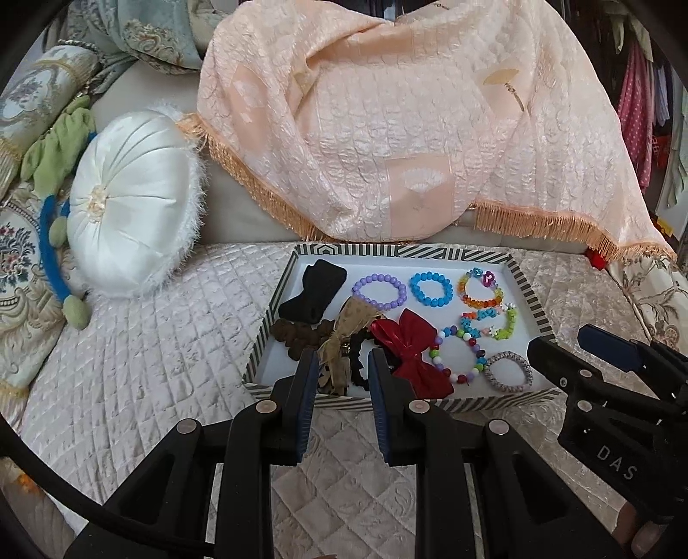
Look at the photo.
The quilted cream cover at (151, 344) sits 11.8 inches from the camera.
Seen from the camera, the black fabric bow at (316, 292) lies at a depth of 11.9 inches.
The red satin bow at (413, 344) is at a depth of 10.2 inches.
